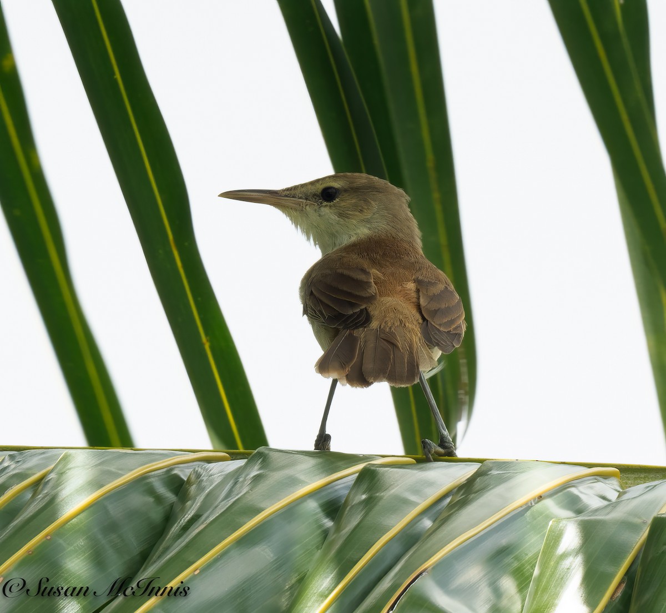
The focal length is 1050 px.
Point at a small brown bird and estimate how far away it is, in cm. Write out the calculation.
Pixel: (369, 289)
Edge pixels: (323, 179), (442, 454)
Span in pixels = sqrt((442 - 323)^2 + (454 - 179)^2) = 300 px
Actual span: about 8.0 cm
Distance from the camera = focal length * actual span / span in pixels = 1050 * 8.0 / 300 = 28.0 cm
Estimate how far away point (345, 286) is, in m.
0.276
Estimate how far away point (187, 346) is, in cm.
24.8
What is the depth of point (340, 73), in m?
0.248
